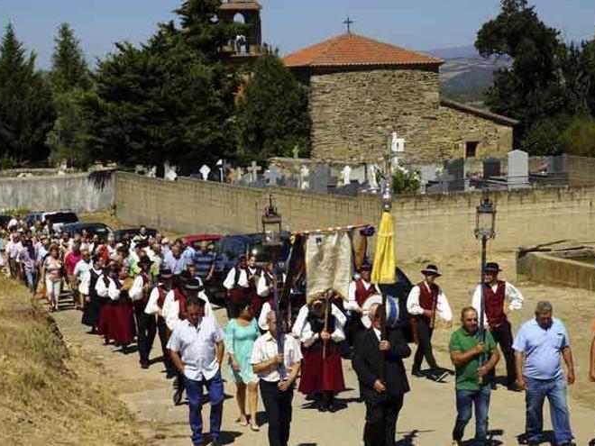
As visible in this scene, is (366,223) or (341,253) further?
(366,223)

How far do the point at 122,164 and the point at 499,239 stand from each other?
2286cm

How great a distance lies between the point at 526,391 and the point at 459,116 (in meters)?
51.9

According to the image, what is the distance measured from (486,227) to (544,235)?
21221mm

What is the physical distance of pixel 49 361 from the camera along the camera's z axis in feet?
59.1

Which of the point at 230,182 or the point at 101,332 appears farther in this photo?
the point at 230,182

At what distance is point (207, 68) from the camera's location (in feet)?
188

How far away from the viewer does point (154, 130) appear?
5261cm

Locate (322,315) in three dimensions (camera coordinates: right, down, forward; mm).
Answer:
(297, 1113, 15861)

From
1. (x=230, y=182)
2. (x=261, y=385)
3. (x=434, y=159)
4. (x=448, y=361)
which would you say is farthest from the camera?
(x=434, y=159)

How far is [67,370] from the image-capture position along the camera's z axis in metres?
18.7

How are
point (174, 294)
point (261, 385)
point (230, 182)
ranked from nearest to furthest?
point (261, 385) < point (174, 294) < point (230, 182)

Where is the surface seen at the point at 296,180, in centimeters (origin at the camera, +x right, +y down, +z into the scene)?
(-4, -136, 4245)

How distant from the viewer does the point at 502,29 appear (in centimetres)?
7043

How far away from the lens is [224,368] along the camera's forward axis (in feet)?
62.5

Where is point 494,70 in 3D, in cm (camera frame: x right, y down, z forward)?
(1118, -865, 7532)

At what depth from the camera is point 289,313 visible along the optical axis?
1570 cm

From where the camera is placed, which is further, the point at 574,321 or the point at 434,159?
the point at 434,159

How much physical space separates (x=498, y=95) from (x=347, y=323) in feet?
183

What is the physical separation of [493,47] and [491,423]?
58448 mm

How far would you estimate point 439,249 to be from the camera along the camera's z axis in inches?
1394

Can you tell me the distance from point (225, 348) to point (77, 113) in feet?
167

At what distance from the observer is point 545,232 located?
121 feet
